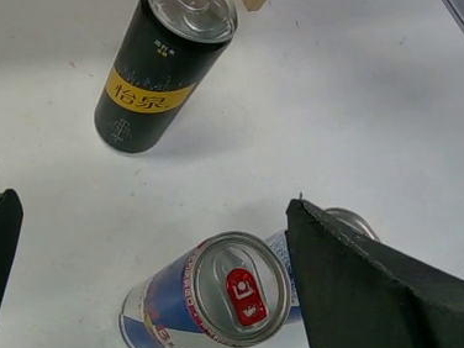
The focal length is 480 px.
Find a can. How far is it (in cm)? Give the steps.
Pixel: (185, 20)
Endpoints: (125, 34), (195, 85)
Apparent size = √((195 - 125)² + (85 - 34)²) = 87 px
Real size ≈ 5.2 cm
Depth = focal length · real size / apparent size = 480 · 5.2 / 87 = 28.7 cm
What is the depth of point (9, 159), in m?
0.346
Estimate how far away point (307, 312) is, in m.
0.125
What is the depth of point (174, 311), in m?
0.231
